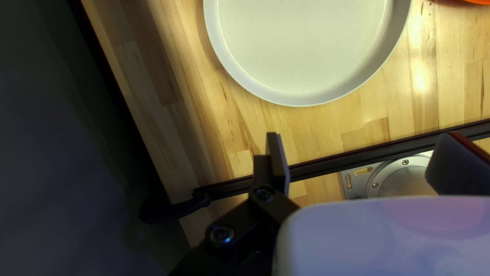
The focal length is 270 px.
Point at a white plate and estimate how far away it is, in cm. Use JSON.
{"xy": [302, 49], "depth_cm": 36.1}
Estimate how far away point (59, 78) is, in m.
0.412
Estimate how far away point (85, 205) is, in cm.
38.5
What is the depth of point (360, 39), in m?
0.357
